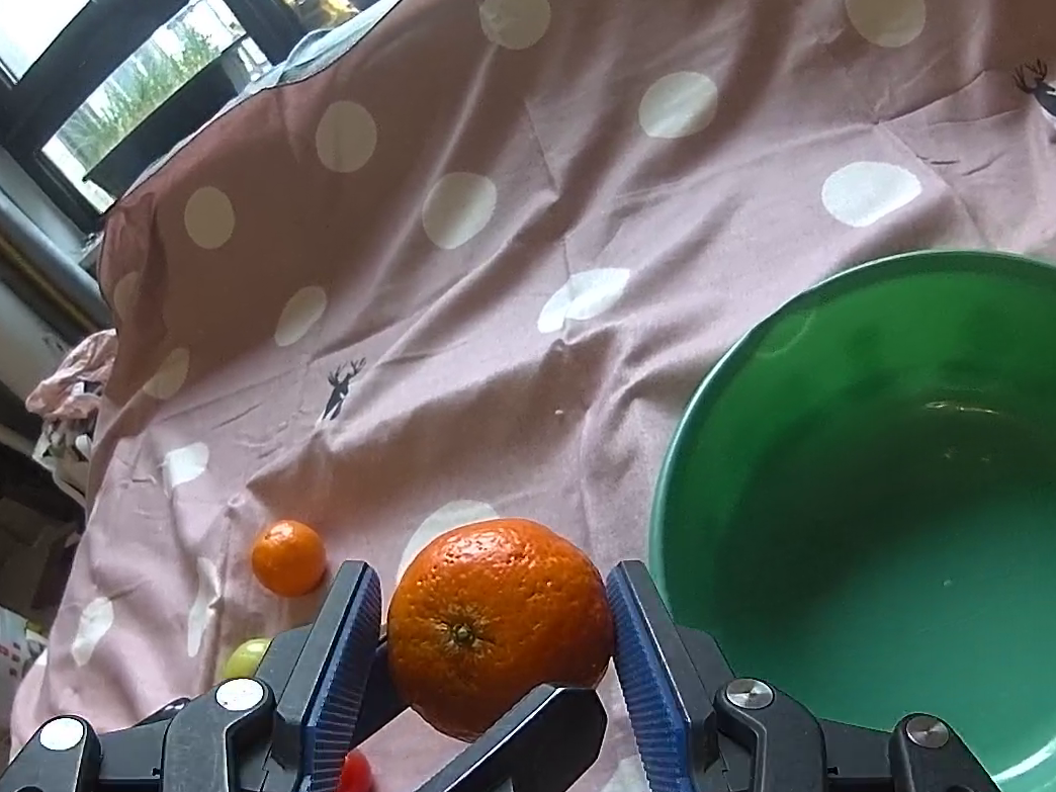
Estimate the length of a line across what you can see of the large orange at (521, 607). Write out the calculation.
Physical span ≈ 4.2 cm
Edge pixels: (390, 665), (598, 574)
Apparent span = sqrt((598 - 390)^2 + (665 - 574)^2) = 227 px
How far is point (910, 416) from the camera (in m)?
0.23
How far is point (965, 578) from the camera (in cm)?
18.4
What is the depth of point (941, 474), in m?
0.21
